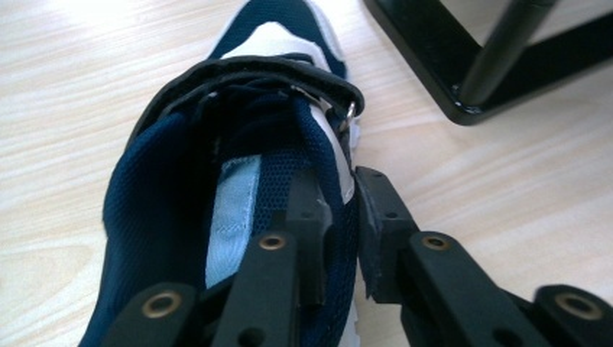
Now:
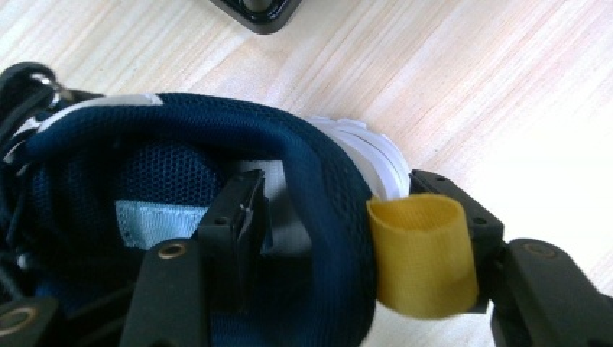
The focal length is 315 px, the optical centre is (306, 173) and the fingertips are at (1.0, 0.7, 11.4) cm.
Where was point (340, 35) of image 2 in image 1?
[523, 153]
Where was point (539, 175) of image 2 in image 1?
out of view
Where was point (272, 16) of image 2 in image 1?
[468, 110]
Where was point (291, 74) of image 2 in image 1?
[467, 161]
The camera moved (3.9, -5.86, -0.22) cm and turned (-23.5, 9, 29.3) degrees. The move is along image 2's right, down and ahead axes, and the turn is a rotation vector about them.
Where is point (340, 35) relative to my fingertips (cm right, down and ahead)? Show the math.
Match in image 1: (523, 153)
Lens distortion: small
With the camera's turn undone = (523, 153) rotated by (23.5, -9, -29.3) degrees = (416, -82)
Shift in y = -82 - 35 = -117 px
Pixels from centre = -82 - 173 = -255 px
Depth = (focal length × move down - pixels from centre × move ahead) / shift = (315 × (-5.86) - (-255) × (-0.22)) / (-117) = (-1845.9 - 56.1) / (-117) = -1902 / (-117) = 16.3 cm
Right of the camera = (x - centre x) × depth / focal length = (340 - 306) × 16.3 / 315 = 1.8 cm
Down from the camera = (y - centre y) × depth / focal length = (35 - 173) × 16.3 / 315 = -7.1 cm
Offset = (right, down, depth) - fingertips = (1.8, -7.1, 16.3) - (1.0, 0.7, 11.4) = (0.8, -7.8, 4.9) cm
Between the fingers? no
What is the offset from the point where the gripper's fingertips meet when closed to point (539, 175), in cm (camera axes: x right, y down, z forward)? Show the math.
Match in image 1: out of view, so can't triangulate
Depth ≈ 16.4 cm
Right of the camera ≈ 12.3 cm
Down from the camera ≈ 0.1 cm
Offset = (right, down, depth) - fingertips = (12.3, 0.1, 16.4) - (1.0, 0.7, 11.4) = (11.3, -0.6, 5.0) cm
Between the fingers? no
